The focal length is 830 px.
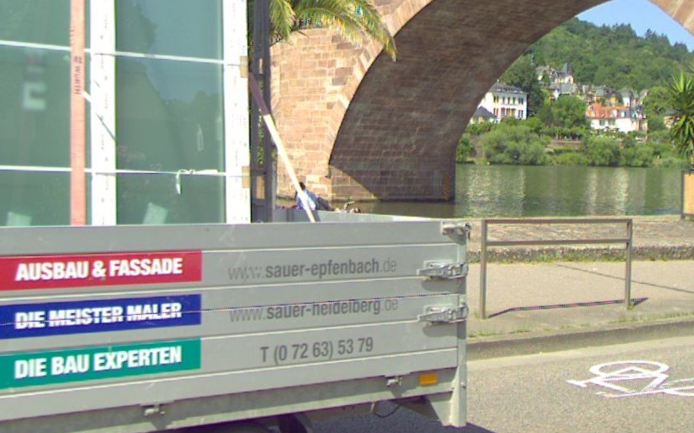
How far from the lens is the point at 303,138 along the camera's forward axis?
418 centimetres

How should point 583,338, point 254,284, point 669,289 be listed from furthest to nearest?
point 669,289 > point 583,338 > point 254,284

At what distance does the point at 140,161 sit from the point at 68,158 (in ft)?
1.05

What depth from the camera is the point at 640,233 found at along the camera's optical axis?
13253mm

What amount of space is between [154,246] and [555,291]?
701 cm

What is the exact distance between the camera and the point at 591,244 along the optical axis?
12.6m

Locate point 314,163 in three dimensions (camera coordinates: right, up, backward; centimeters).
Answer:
(-17, 25, -408)

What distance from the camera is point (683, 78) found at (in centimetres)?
1703

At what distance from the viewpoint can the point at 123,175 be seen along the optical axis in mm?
3185

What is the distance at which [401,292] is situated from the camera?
3489mm

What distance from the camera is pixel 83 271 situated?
2.75 meters

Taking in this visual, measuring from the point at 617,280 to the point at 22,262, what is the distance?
7.42 meters

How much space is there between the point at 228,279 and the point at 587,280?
7.65 meters

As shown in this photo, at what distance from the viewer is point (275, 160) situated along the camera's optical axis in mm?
4188

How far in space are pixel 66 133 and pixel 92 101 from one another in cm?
21

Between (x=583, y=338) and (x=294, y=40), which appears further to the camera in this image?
(x=583, y=338)

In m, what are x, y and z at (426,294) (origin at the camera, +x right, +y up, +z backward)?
(0.32, -0.31, -3.54)

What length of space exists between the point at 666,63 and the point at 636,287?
885 cm

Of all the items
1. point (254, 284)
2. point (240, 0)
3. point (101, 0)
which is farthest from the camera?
point (240, 0)

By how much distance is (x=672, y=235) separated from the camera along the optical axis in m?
13.4

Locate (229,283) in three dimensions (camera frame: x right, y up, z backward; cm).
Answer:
(-44, -24, -306)

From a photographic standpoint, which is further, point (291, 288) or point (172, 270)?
point (291, 288)

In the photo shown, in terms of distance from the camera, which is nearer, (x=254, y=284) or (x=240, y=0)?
(x=254, y=284)
